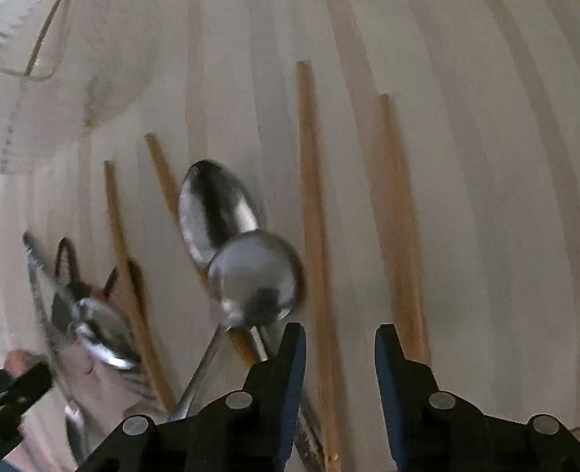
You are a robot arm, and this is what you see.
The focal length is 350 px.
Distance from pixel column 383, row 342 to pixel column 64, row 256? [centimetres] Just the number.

19.0

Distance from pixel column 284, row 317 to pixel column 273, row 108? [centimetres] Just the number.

8.7

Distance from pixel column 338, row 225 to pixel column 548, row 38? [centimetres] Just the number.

13.1

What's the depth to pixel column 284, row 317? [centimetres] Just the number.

13.6

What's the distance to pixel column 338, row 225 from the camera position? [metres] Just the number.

0.128

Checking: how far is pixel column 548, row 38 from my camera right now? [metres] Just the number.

0.104

